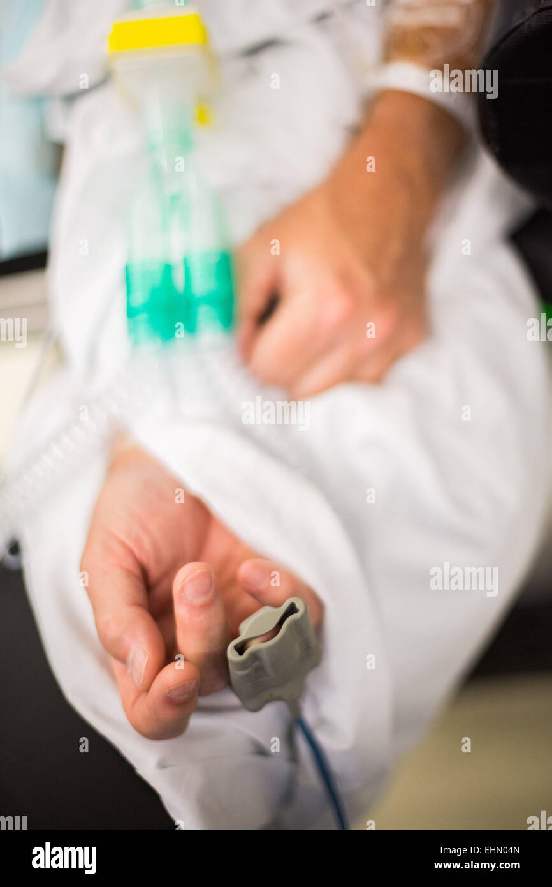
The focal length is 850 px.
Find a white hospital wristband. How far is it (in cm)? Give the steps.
Pixel: (422, 88)
Opposite edges: (379, 68), (475, 113)
Size in pixels = sqrt((475 - 379)^2 + (113 - 68)^2) = 106 px
True size: about 6.5 cm
Distance from the camera = focal length * true size / size in pixels = 850 * 6.5 / 106 = 52.1 cm
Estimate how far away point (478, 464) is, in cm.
47.4
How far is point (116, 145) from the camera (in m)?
0.519
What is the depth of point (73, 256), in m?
0.523
